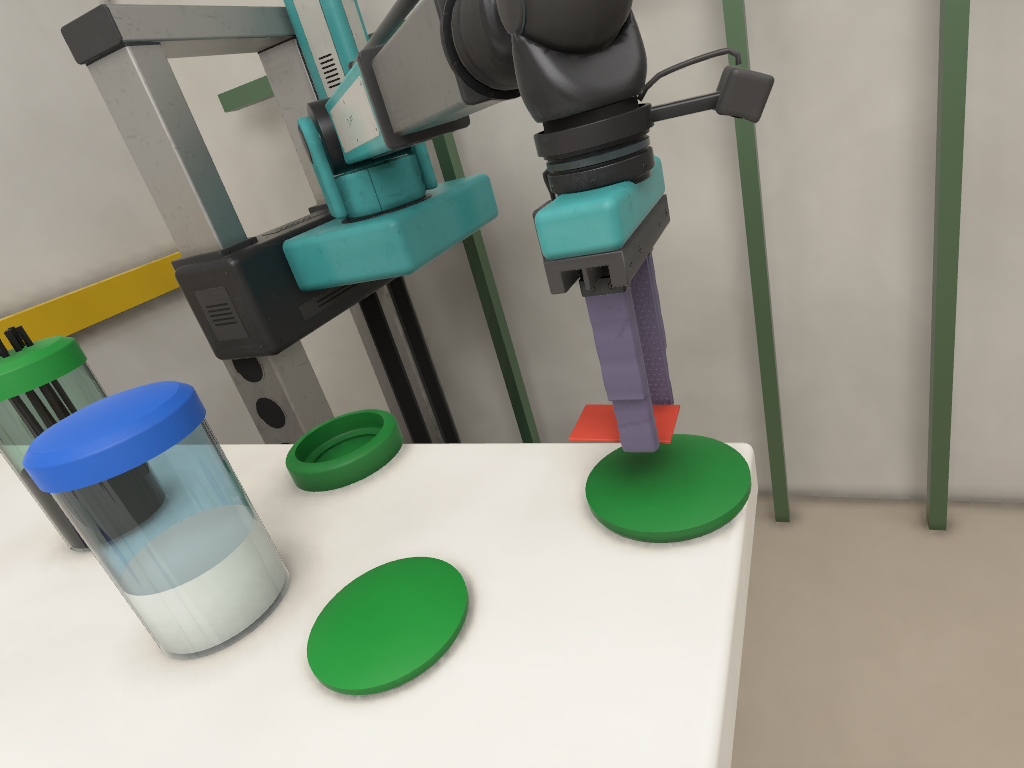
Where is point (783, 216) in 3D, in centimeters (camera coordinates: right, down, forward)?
(53.5, -33.0, 119.4)

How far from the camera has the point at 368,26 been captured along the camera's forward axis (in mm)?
1327

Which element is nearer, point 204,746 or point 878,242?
point 204,746

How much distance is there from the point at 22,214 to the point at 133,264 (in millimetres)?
254

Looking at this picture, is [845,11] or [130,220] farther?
[130,220]

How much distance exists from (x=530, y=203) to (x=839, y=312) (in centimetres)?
69.7

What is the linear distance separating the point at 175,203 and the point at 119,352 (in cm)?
78.3

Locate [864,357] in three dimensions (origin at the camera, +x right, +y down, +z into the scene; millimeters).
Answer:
(736, -55, 1265)

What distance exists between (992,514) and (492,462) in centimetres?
127.6

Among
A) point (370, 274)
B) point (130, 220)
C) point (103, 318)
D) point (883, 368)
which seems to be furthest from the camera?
point (130, 220)

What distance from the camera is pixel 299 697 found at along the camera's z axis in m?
0.37

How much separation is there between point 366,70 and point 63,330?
3.840 ft

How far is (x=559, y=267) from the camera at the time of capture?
1.112ft

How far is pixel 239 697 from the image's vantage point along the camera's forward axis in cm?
38.4

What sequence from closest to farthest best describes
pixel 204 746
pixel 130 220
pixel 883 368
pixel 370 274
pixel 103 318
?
pixel 204 746
pixel 370 274
pixel 883 368
pixel 103 318
pixel 130 220

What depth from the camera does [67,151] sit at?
4.760 feet

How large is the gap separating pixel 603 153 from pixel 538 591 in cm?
27.3

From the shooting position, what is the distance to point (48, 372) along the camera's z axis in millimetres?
555

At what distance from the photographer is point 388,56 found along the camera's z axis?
0.55 m

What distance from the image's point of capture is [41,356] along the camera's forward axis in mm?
552

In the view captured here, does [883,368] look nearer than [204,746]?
No

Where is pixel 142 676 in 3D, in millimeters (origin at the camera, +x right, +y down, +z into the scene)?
(-259, 205, 425)

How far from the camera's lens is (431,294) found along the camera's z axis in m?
1.61
